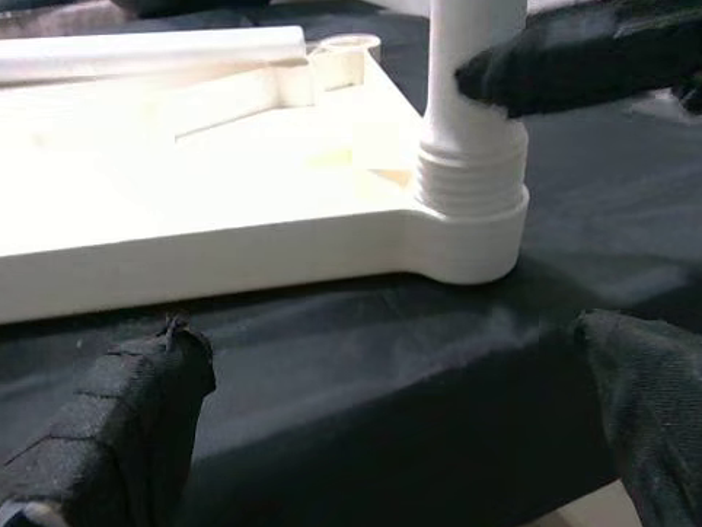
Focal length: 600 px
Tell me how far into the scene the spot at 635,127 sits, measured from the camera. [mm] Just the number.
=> 447
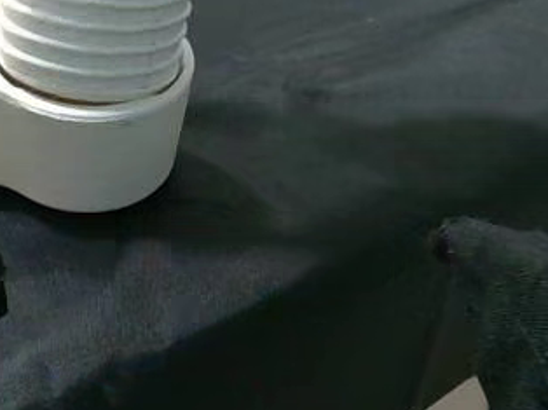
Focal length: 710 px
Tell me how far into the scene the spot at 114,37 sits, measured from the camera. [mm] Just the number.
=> 154
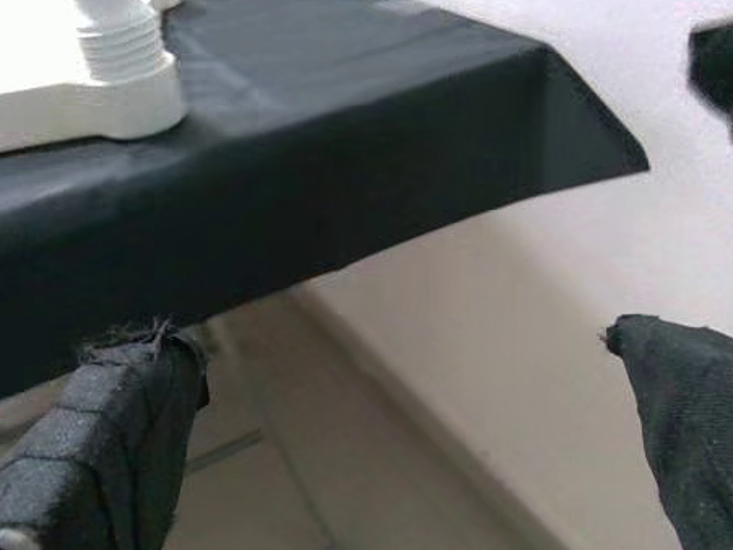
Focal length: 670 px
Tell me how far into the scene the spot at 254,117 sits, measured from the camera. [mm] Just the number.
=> 408
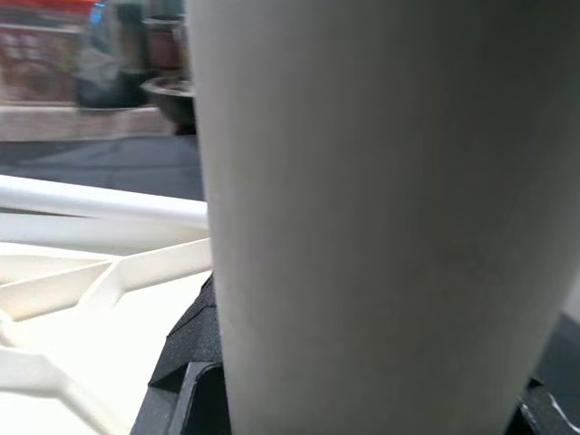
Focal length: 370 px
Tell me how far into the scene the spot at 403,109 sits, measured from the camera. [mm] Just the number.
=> 39
